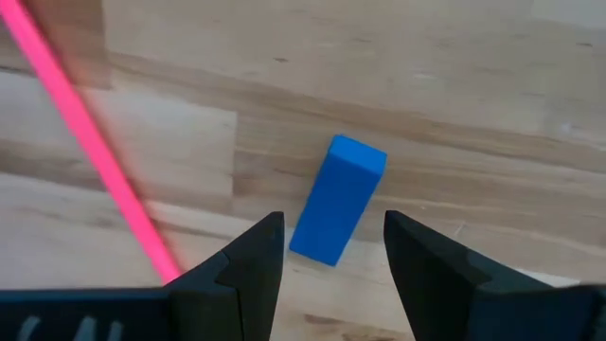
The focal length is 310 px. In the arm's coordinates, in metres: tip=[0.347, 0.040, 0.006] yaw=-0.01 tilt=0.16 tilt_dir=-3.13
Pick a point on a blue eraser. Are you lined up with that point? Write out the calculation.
Blue eraser: pixel (352, 170)
Spot straight below the gripper: (340, 213)
Offset right in the image ≈ 0.004 m
Offset up in the image ≈ 0.018 m
Image right, in the arm's axes = (cos(yaw), sin(yaw)) = (cos(-0.01), sin(-0.01)) = (1.000, -0.010)
Image up, in the arm's axes = (-sin(yaw), cos(yaw)) = (0.010, 1.000)
Move = offset right × image right + offset up × image up = 0.004 × (1.000, -0.010) + 0.018 × (0.010, 1.000) = (0.004, 0.018) m
Target = tip + move = (0.347, 0.040) + (0.004, 0.018) = (0.351, 0.058) m
Length of the move = √(0.004² + 0.018²) = 0.018 m
Lined up (within 0.02 m)? 0.018 < 0.02, so yes
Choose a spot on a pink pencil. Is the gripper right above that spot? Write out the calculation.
Pink pencil: pixel (26, 33)
Spot straight below the gripper: (340, 213)
Offset right in the image ≈ -0.111 m
Offset up in the image ≈ 0.063 m
Image right, in the arm's axes = (cos(yaw), sin(yaw)) = (cos(-0.01), sin(-0.01)) = (1.000, -0.010)
Image up, in the arm's axes = (-sin(yaw), cos(yaw)) = (0.010, 1.000)
Move = offset right × image right + offset up × image up = -0.111 × (1.000, -0.010) + 0.063 × (0.010, 1.000) = (-0.110, 0.064) m
Target = tip + move = (0.347, 0.040) + (-0.110, 0.064) = (0.237, 0.104) m
Length of the move = √((-0.110)² + 0.064²) = 0.127 m
Lined up (within 0.02 m)? 0.127 ≥ 0.02, so no
